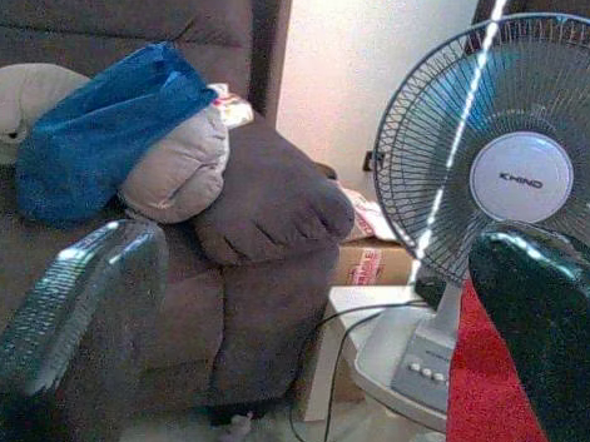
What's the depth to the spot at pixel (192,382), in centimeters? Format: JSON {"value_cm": 98.9}
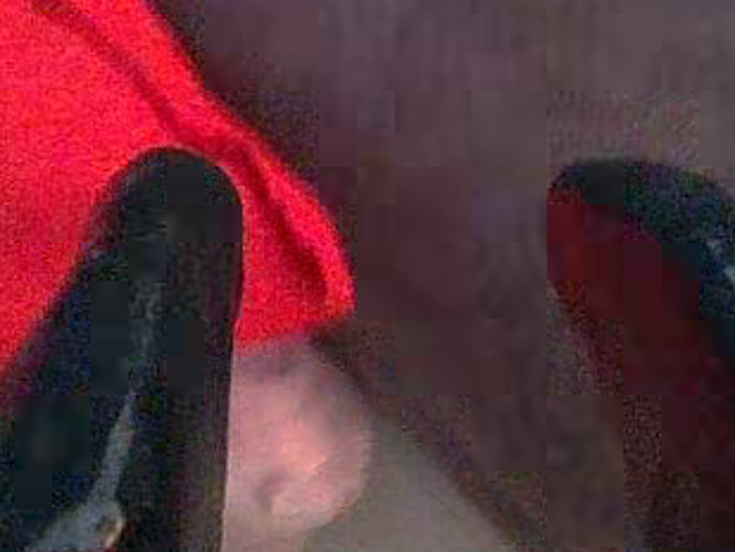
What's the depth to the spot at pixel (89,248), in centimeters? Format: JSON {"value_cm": 7.7}
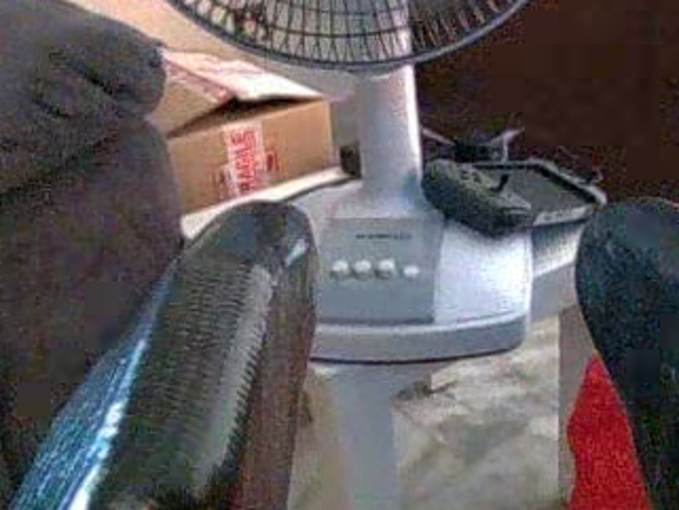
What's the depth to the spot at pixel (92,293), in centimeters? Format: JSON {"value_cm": 85.0}
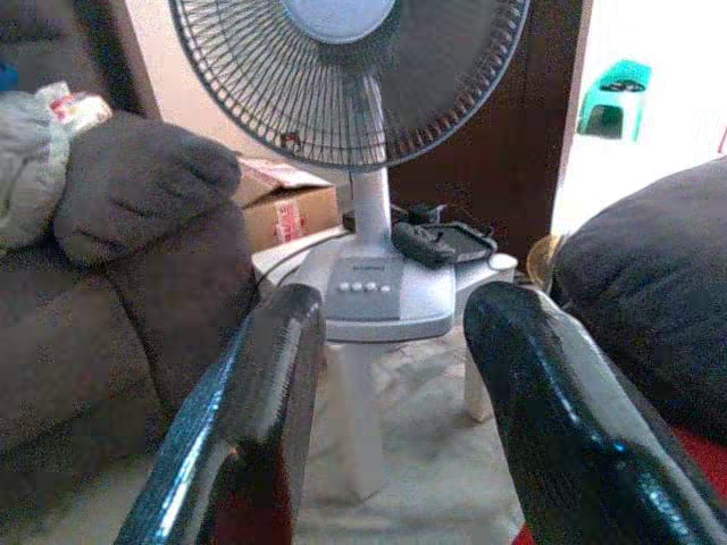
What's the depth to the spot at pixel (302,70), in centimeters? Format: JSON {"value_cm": 46.0}
